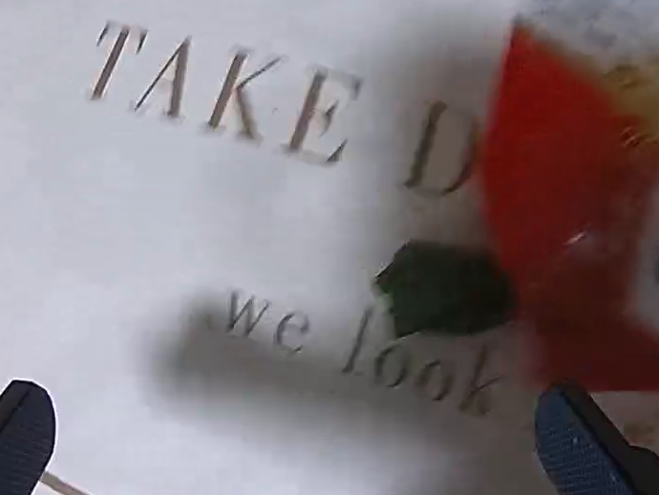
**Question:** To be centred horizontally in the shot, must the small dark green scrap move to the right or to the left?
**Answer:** Left.

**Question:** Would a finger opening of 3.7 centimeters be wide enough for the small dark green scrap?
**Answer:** Yes.

